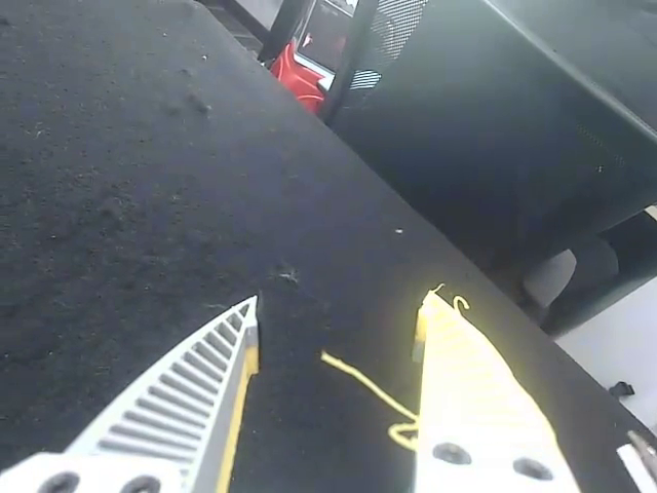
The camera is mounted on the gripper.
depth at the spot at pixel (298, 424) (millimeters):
245
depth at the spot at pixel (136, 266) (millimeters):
259
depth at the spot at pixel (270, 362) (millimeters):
261
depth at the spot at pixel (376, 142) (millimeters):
688
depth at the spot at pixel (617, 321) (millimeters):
1589
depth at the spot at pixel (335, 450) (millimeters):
246
